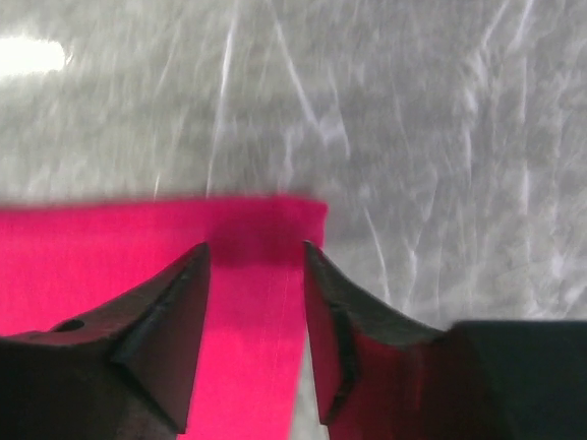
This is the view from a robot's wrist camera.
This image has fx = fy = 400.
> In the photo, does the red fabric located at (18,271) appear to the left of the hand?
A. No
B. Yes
B
